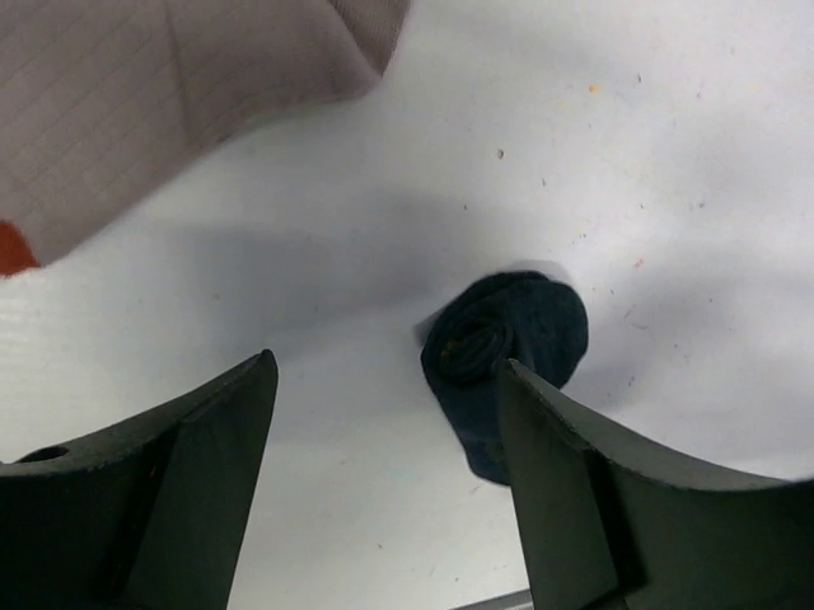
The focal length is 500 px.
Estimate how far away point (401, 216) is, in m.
0.177
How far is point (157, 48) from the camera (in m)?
0.120
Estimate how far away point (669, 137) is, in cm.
21.0
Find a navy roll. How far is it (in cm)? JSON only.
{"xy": [509, 337], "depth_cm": 20.1}
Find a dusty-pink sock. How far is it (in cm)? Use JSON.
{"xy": [191, 76], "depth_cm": 12.6}
